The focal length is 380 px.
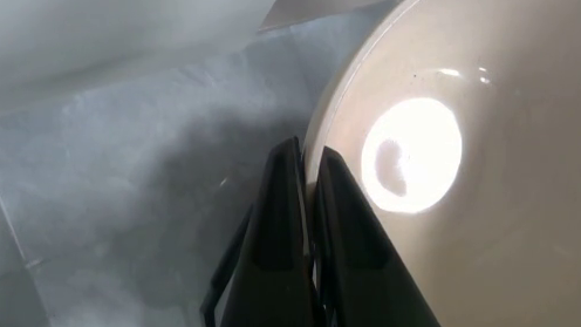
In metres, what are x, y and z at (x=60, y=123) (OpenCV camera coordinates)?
(-0.350, -0.061, 0.565)

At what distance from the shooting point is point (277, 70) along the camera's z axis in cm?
68.4

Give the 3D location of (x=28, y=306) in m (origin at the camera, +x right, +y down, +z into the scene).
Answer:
(-0.379, 0.207, 0.527)

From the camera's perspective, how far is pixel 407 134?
17.1 centimetres

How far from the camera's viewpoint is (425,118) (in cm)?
17.1

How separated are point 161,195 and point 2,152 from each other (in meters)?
0.234

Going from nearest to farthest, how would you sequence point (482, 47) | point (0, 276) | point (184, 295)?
point (482, 47) → point (0, 276) → point (184, 295)

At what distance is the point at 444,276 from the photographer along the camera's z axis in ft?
0.565

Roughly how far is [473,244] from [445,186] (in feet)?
0.095

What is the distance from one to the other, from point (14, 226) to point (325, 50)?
0.587 meters

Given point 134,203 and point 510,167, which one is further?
point 134,203

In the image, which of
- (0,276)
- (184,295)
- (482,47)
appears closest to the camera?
(482,47)

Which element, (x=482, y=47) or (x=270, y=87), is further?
(x=270, y=87)

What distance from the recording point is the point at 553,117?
0.163 meters

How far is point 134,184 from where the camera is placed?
60.6cm

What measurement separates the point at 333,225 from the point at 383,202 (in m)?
0.095

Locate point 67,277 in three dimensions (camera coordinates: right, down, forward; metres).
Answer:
(-0.348, 0.177, 0.572)

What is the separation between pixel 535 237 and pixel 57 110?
617 millimetres

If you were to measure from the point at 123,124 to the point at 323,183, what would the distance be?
57.3 centimetres

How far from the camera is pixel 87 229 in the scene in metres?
0.581

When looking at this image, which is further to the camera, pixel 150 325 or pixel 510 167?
pixel 150 325

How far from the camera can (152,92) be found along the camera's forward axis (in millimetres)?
611

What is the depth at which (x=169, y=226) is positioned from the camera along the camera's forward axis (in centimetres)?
63.1
